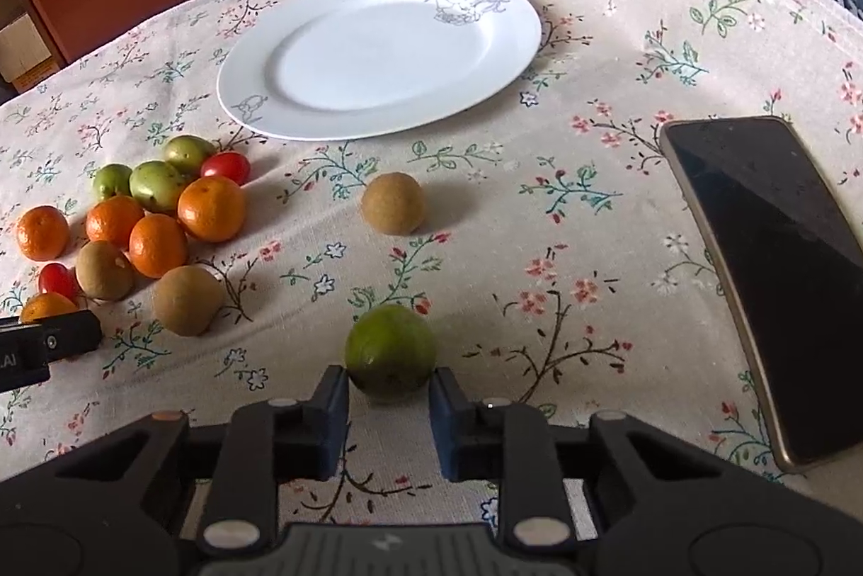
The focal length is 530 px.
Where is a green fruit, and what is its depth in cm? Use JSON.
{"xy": [391, 346], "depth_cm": 14.4}
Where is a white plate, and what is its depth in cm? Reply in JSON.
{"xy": [375, 55], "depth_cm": 31.5}
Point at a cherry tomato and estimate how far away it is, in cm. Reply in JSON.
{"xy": [229, 164], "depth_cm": 25.9}
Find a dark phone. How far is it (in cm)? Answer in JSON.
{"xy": [831, 365], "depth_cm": 13.3}
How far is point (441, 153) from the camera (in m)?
0.252
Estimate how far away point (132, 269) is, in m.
0.234
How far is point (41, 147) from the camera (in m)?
0.366
